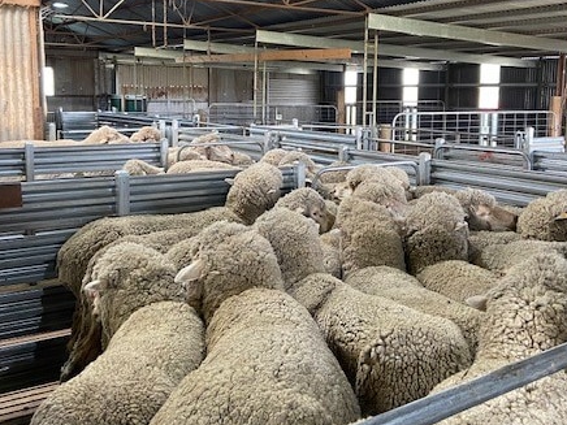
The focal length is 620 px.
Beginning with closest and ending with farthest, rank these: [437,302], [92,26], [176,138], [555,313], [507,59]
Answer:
[555,313], [437,302], [176,138], [507,59], [92,26]

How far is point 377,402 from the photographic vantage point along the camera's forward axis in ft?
8.51

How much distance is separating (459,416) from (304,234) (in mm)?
1969

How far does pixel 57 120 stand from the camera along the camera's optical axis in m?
14.1

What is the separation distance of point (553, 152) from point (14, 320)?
20.2ft

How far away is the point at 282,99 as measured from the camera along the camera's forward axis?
94.0 feet

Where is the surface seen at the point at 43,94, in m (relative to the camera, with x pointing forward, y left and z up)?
(8.99, 3.53, 1.74)

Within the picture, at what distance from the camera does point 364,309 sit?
2.97 m

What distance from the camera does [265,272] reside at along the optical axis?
3.14 metres

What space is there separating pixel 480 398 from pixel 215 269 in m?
2.01

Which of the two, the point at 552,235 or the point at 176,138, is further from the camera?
the point at 176,138

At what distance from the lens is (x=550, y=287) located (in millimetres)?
2327

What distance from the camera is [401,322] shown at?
269 centimetres

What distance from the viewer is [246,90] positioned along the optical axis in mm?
29187

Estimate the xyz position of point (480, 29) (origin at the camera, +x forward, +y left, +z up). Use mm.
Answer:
(14075, -4545, 4230)

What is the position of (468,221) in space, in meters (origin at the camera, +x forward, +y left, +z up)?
(5.06, -1.52, -0.07)

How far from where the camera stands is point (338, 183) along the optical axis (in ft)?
20.1

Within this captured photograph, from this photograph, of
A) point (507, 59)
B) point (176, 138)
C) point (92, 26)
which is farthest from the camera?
point (92, 26)

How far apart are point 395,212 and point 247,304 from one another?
2.27 m

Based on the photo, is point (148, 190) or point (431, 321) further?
point (148, 190)

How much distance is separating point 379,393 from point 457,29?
11.7 m

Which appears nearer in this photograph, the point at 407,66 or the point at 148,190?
the point at 148,190

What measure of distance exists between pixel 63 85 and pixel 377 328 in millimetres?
27219
